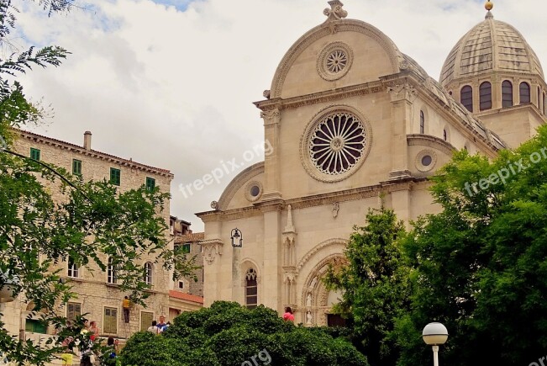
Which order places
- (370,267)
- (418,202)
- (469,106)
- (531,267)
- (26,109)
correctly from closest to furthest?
1. (26,109)
2. (531,267)
3. (370,267)
4. (418,202)
5. (469,106)

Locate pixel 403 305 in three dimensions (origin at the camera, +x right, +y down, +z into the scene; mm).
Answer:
(4511, 4251, 33569)

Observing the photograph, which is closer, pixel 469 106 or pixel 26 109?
pixel 26 109

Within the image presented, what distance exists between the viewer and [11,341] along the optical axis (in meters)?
13.9

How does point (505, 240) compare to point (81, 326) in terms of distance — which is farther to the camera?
point (505, 240)

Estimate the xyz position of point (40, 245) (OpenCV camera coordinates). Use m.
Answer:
(-3.70, 0.99, 15.27)

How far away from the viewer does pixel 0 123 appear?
14018 mm

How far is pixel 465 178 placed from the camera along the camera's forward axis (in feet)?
92.0

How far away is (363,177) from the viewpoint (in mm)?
44221

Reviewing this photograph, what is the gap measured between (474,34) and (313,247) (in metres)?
28.1

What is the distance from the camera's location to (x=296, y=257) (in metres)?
45.1

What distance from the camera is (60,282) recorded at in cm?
1505

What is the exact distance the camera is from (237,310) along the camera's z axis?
28.8 m

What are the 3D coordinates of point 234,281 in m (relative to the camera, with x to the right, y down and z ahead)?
(-1.88, 4.77, 46.87)

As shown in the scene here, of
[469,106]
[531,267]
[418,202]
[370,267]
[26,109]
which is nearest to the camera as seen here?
[26,109]

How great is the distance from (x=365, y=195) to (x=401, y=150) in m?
2.60

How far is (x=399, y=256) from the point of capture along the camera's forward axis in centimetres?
3503

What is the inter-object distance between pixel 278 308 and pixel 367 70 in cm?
1176

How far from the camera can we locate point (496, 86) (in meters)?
63.8

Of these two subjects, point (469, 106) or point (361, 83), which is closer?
point (361, 83)

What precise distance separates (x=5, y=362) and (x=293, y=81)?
34362 millimetres

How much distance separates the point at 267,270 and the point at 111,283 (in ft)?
51.2

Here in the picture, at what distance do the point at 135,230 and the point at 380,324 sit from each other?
1896 centimetres
